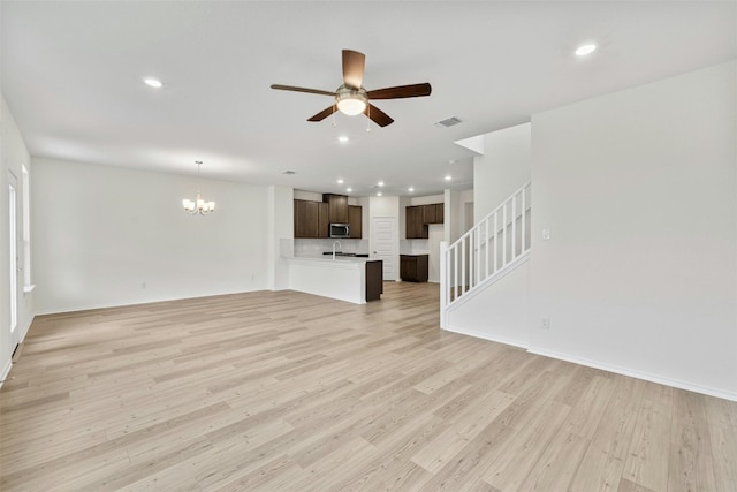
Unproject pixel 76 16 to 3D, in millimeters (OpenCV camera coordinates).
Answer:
(-1865, -1464, 1981)

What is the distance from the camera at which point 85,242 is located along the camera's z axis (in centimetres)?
577

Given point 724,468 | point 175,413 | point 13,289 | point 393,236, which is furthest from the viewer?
point 393,236

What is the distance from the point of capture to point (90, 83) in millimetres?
2807

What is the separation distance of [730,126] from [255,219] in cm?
813

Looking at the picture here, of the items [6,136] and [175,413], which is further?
[6,136]

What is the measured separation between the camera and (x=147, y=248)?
21.1 ft

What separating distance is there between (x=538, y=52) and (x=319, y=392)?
3273 mm

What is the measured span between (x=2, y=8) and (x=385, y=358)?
3.96 meters

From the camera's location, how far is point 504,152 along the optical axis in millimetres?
4938

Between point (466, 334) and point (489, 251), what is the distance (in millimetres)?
1505

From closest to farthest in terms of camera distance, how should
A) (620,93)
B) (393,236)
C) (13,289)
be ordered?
1. (620,93)
2. (13,289)
3. (393,236)

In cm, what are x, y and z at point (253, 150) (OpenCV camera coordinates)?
(-183, -153, 495)

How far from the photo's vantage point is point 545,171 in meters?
3.54

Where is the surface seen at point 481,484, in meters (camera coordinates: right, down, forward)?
(0.62, 1.30, 1.69)

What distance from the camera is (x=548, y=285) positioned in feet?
11.5

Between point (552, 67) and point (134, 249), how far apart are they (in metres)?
7.45

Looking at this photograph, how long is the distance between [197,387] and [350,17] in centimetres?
321

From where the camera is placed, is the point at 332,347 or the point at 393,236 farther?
the point at 393,236

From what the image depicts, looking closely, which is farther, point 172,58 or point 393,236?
point 393,236

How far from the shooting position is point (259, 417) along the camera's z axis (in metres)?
2.33

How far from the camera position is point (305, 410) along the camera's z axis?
2.43 meters

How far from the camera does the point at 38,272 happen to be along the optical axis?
211 inches
